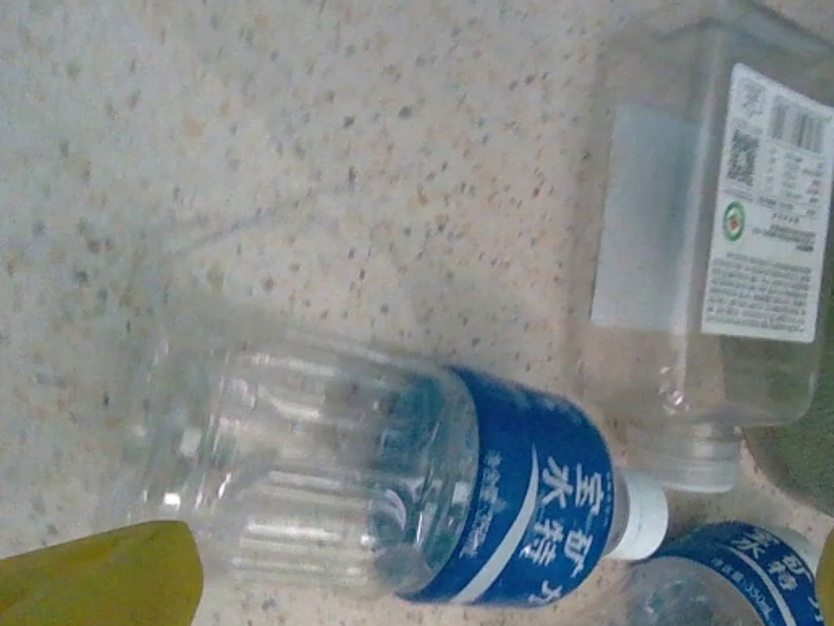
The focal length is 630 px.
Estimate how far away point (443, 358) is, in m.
0.209
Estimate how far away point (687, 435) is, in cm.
21.7
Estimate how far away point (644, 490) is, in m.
0.205
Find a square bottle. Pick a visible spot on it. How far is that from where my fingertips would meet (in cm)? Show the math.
Where the fingertips would meet: pixel (506, 557), depth: about 9.3 cm
Square bottle: pixel (716, 246), depth: about 19.9 cm
Ahead = object depth - fingertip depth = 19.9 - 9.3 = 10.6 cm
Right of the fingertips: about 6.8 cm
Down from the fingertips: about -5.9 cm
Total distance = sqrt(ahead^2 + right^2 + down^2) = sqrt(10.6^2 + 6.8^2 + (-5.9)^2) = 13.9 cm
